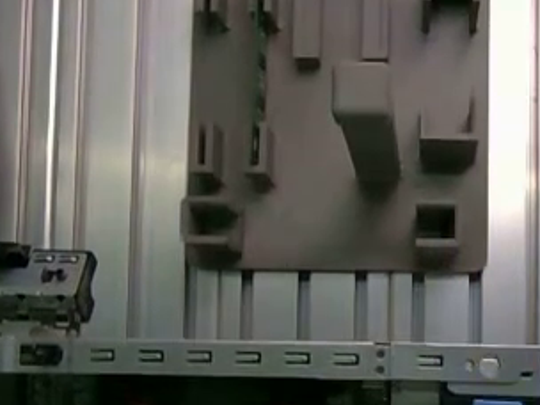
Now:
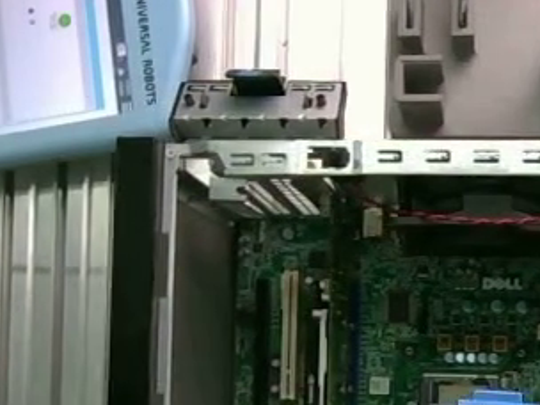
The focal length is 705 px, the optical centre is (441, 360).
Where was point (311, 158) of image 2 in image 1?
[24, 356]
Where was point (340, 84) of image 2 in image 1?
[85, 253]
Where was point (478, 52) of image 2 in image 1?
[277, 184]
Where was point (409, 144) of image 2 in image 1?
[122, 343]
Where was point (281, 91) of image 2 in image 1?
[24, 262]
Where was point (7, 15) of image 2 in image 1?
out of view
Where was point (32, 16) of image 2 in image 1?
out of view
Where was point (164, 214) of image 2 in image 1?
out of view
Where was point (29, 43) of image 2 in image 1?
out of view
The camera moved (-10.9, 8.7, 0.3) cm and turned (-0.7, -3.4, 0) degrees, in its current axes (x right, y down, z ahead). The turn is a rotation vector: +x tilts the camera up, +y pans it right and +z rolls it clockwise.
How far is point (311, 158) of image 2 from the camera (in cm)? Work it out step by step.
Match in image 1: (24, 356)
Lens distortion: small
Corrected for the turn = (24, 356) rotated by (0.7, 3.4, 0) degrees = (79, 348)
Shift in x = 79 - 311 = -232 px
Pixels from centre = 79 - 441 = -362 px
Depth = (focal length * move right - pixels from centre * move ahead) / shift = (705 * (-10.9) - (-362) * 0.3) / (-232) = (-7684.5 - (-108.6)) / (-232) = -7575.9 / (-232) = 32.7 cm
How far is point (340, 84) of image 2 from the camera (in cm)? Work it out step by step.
Match in image 1: (85, 253)
Lens distortion: small
Corrected for the turn = (85, 253) rotated by (0.7, 3.4, 0) degrees = (135, 247)
Shift in x = 135 - 340 = -205 px
Pixels from centre = 135 - 441 = -306 px
Depth = (focal length * move right - pixels from centre * move ahead) / shift = (705 * (-10.9) - (-306) * 0.3) / (-205) = (-7684.5 - (-91.8)) / (-205) = -7592.7 / (-205) = 37.0 cm
